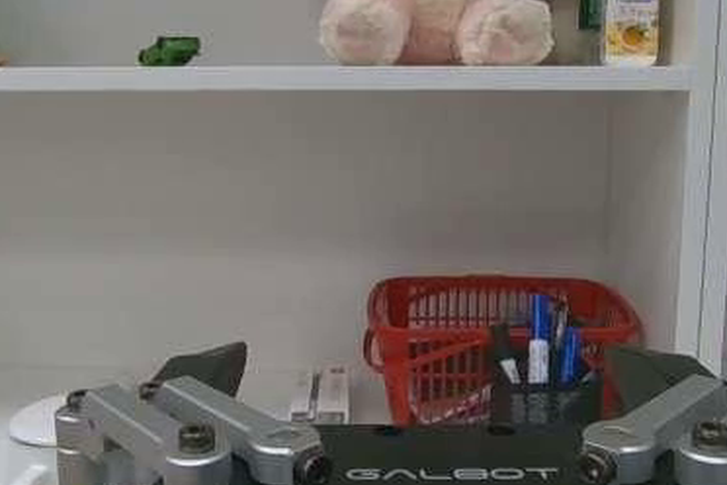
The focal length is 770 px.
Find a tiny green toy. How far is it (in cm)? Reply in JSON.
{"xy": [169, 51], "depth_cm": 72.8}
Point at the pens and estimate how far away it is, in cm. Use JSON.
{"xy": [542, 337], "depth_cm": 65.2}
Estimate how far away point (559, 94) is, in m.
0.829
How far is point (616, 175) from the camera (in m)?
0.817
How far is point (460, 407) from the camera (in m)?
0.710
